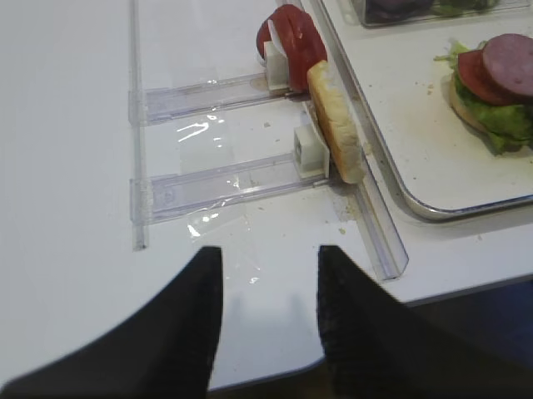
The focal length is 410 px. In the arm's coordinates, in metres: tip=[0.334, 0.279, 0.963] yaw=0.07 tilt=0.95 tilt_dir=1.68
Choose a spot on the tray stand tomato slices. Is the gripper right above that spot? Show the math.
Tray stand tomato slices: pixel (291, 37)
Spot straight below the gripper: (283, 364)
Offset right in the picture: about 0.016 m
Offset up in the picture: about 0.236 m
Picture right, in the arm's axes = (cos(yaw), sin(yaw)) = (cos(0.07), sin(0.07)) = (0.998, 0.070)
Picture up, in the arm's axes = (-sin(yaw), cos(yaw)) = (-0.070, 0.998)
Move = offset right * picture right + offset up * picture up = 0.016 * (0.998, 0.070) + 0.236 * (-0.070, 0.998) = (-0.001, 0.237) m
New position = tip + move = (0.334, 0.279) + (-0.001, 0.237) = (0.333, 0.516) m
Length of the move = sqrt((-0.001)^2 + 0.237^2) = 0.237 m
Lined up (within 0.02 m)? 0.237 >= 0.02, so no
